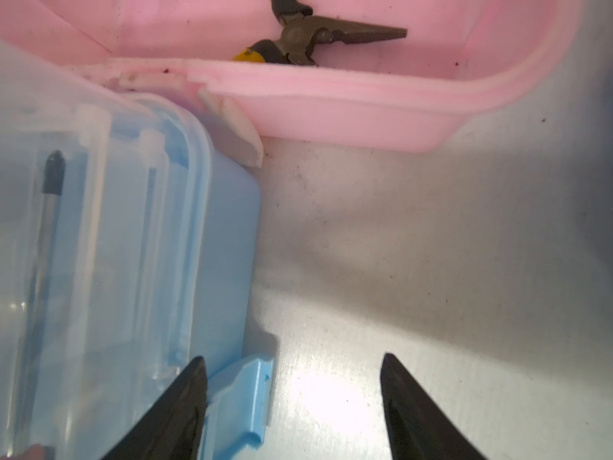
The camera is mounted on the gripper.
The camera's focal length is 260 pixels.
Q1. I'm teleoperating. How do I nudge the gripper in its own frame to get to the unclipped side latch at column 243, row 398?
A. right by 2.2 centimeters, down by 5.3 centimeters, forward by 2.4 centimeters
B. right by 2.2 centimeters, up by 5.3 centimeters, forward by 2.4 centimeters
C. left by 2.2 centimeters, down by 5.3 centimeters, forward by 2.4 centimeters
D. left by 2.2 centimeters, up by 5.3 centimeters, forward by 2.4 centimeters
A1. C

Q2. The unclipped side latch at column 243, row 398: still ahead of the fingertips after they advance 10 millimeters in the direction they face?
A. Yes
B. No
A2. A

